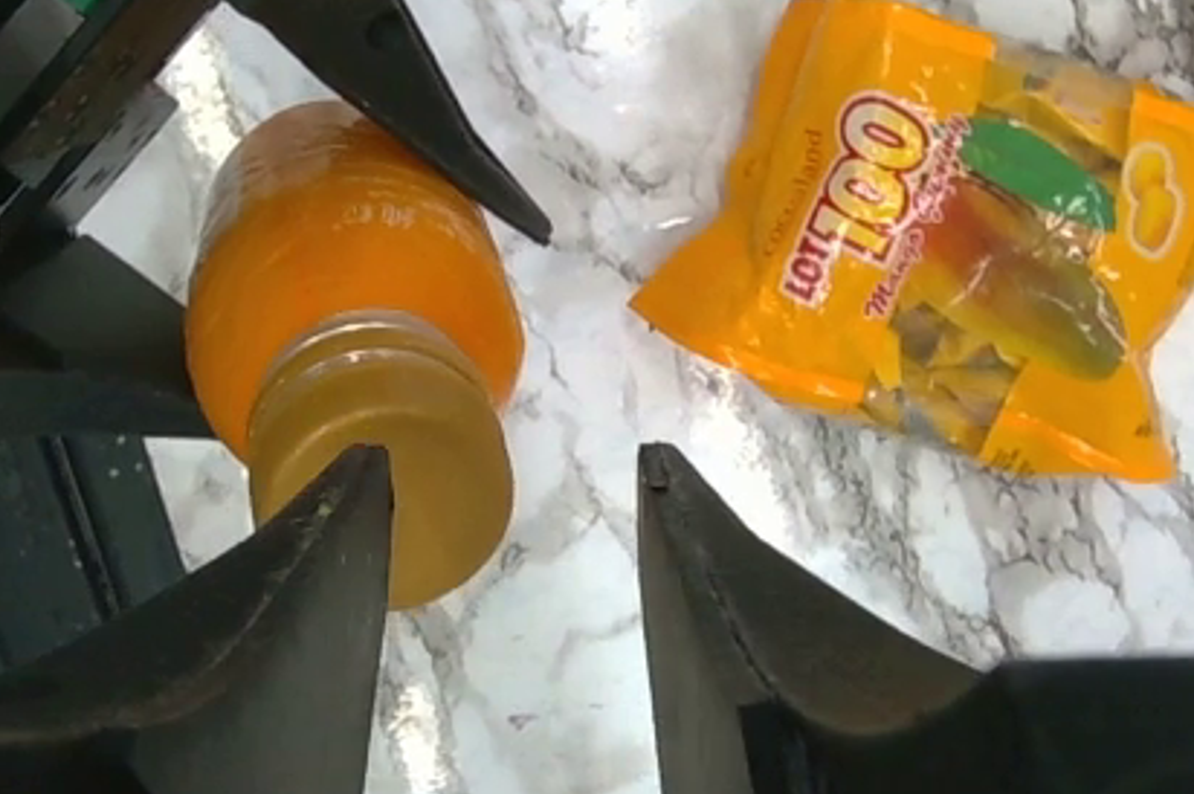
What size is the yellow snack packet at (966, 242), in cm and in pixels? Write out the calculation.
True span ≈ 15.0 cm
Endpoints: (731, 164), (1173, 312)
Span in the image = √((1173 − 731)² + (312 − 164)²) = 466 px
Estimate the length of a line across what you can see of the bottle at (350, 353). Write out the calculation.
True span ≈ 6.0 cm
Endpoints: (190, 341), (520, 366)
Span in the image = √((520 − 190)² + (366 − 341)²) = 331 px
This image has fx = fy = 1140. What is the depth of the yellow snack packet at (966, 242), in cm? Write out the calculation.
Distance from the camera = focal length × true span ÷ span in the image = 1140 × 15.0 ÷ 466 = 36.7 cm
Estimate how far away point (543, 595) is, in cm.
44.5
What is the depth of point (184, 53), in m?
0.407
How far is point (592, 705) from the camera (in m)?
0.454
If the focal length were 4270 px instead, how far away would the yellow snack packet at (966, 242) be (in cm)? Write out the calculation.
Distance from the camera = focal length × true span ÷ span in the image = 4270 × 15.0 ÷ 466 = 137.4 cm
